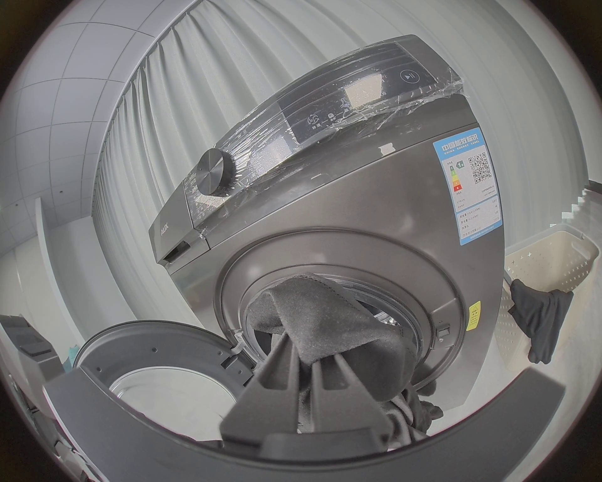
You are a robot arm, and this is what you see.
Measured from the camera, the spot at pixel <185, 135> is 74.3 cm away.
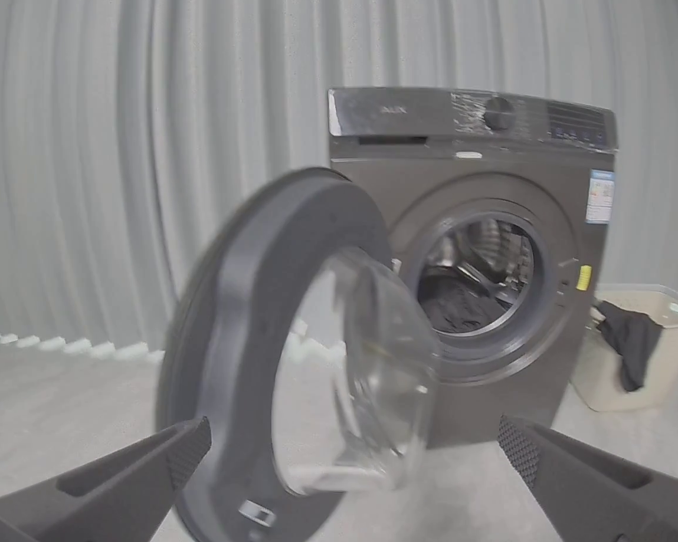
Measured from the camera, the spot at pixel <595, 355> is 73.2 cm away.
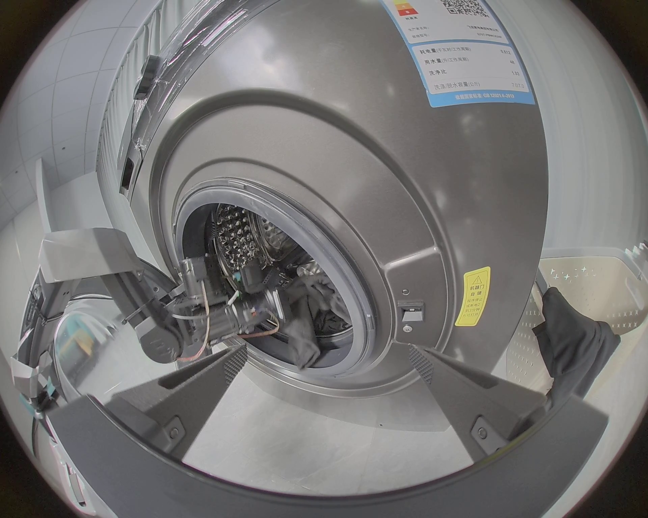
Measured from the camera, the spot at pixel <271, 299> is 24.8 cm away.
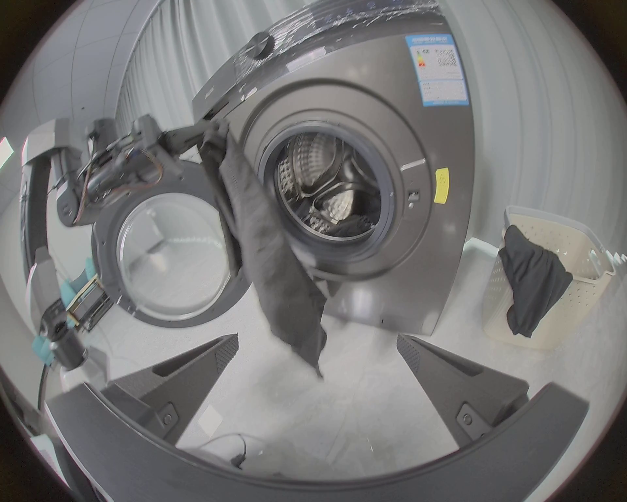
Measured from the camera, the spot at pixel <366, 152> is 24.4 cm away.
